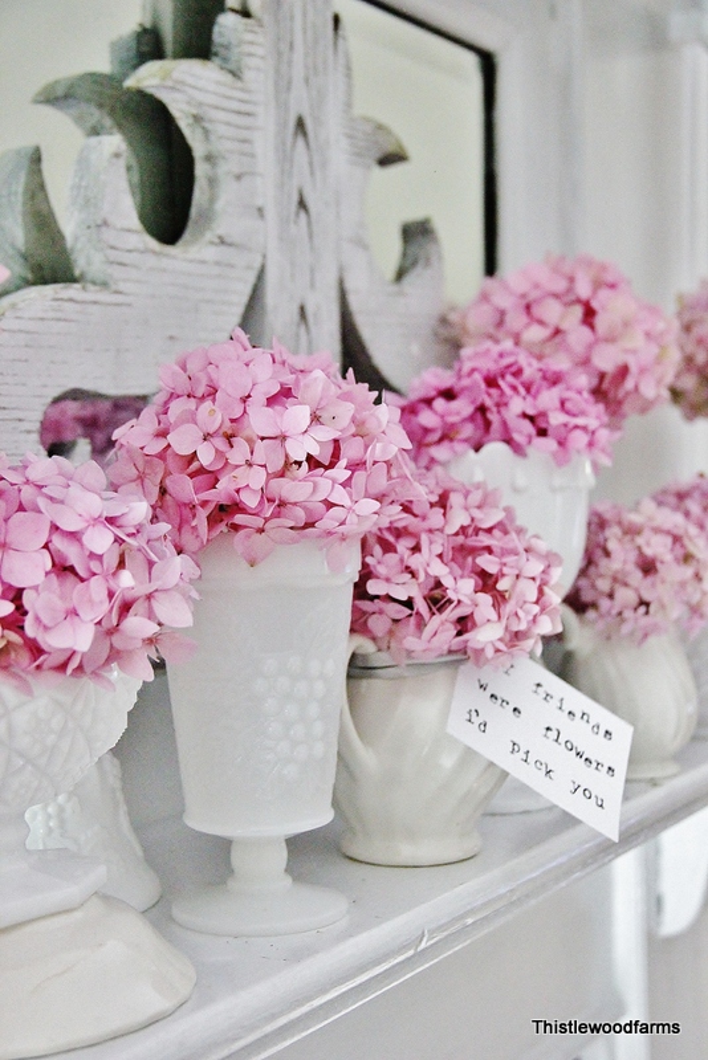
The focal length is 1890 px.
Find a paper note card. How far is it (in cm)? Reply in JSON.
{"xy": [546, 737], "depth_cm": 80.7}
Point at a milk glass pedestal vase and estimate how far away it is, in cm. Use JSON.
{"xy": [263, 728], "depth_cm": 72.1}
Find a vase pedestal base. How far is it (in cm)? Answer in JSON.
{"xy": [259, 896], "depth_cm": 74.2}
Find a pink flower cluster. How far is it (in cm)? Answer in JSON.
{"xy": [261, 449], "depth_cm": 68.3}
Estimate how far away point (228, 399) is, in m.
0.691
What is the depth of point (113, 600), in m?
0.612
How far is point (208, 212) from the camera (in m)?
0.874
